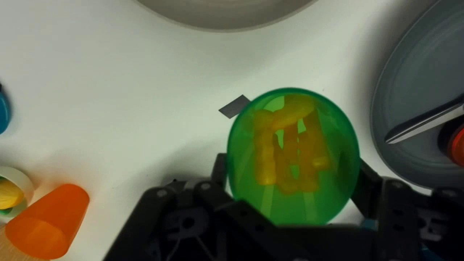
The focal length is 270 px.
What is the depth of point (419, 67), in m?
0.283
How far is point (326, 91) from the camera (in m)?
0.310
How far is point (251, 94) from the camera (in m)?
0.317
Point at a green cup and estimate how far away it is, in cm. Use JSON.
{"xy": [294, 206], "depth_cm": 15.9}
